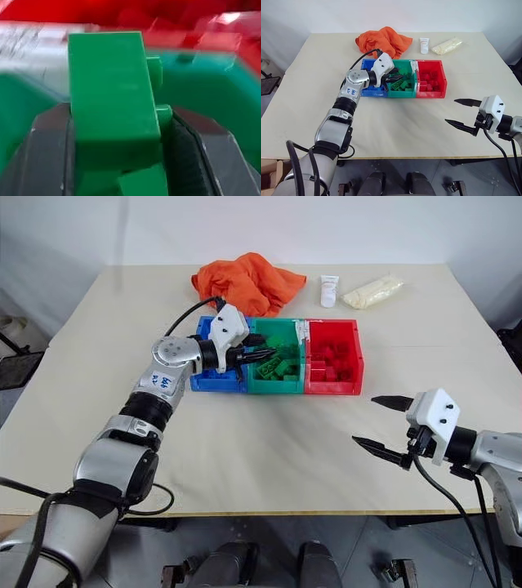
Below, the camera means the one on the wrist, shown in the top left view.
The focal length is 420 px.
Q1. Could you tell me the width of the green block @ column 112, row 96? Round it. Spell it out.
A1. two centimetres

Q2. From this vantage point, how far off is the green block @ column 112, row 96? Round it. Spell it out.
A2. nine centimetres

